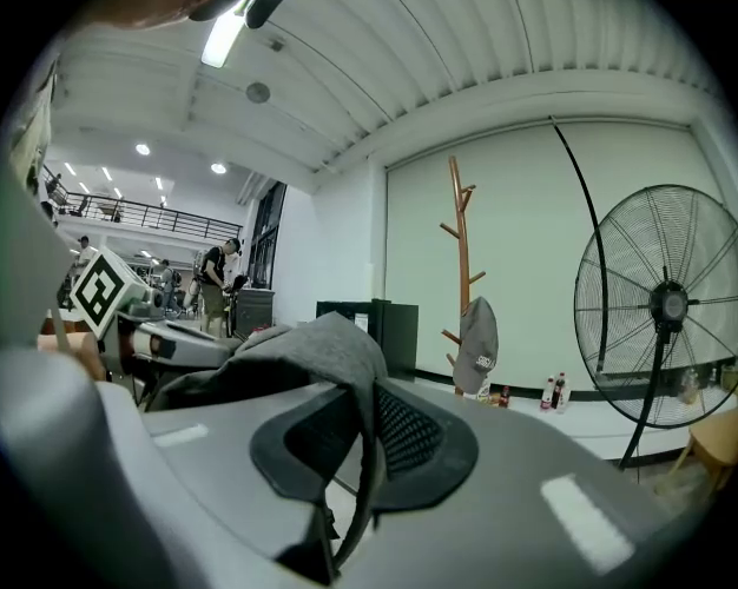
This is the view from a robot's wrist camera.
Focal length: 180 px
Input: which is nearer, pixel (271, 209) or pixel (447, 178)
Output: pixel (447, 178)
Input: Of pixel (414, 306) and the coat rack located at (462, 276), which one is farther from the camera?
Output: pixel (414, 306)
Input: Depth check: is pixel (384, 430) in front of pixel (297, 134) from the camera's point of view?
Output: Yes.
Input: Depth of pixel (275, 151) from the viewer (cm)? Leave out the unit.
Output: 179
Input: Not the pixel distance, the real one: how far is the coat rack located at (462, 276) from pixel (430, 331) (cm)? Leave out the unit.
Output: 89
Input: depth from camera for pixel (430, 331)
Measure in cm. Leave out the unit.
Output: 139
